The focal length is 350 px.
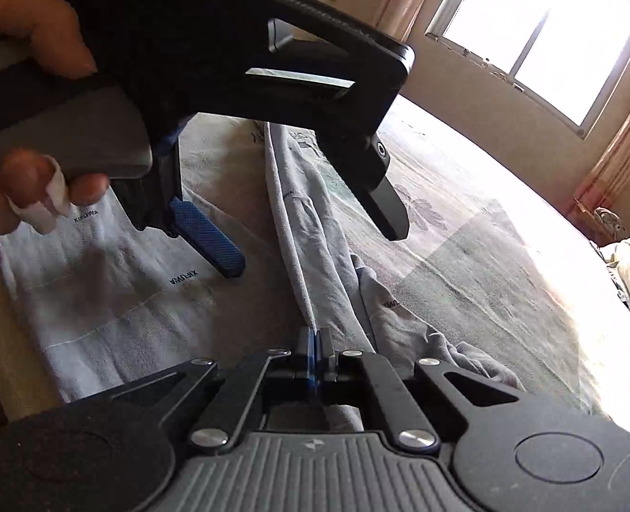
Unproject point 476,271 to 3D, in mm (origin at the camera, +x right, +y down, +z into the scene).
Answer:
(190, 19, 381)

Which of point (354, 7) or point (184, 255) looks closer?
point (184, 255)

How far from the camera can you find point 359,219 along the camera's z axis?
35.5cm

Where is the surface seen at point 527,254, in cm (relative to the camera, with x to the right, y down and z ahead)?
(35.8, -0.3, 51.3)

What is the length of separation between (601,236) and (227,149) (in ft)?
6.094

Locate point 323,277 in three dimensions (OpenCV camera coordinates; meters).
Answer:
(0.006, 0.014, 0.224)

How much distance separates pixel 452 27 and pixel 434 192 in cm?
251.6

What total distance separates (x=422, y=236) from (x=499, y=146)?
2251 mm

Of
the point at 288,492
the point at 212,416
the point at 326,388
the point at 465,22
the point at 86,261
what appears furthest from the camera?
the point at 465,22

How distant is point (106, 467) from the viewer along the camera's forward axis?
0.043 metres

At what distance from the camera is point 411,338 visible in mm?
201

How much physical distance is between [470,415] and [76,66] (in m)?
0.142

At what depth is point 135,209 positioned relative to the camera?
0.175 meters

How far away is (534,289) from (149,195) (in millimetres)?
477

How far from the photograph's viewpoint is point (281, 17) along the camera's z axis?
84 millimetres

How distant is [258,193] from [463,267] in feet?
0.786

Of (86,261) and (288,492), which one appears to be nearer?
(288,492)

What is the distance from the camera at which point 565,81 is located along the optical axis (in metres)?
1.794

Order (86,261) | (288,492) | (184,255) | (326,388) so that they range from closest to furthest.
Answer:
1. (288,492)
2. (326,388)
3. (86,261)
4. (184,255)

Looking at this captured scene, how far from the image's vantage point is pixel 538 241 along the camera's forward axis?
617 millimetres

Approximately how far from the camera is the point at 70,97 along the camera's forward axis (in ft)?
0.284

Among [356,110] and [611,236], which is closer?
[356,110]

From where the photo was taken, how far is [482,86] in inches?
82.80
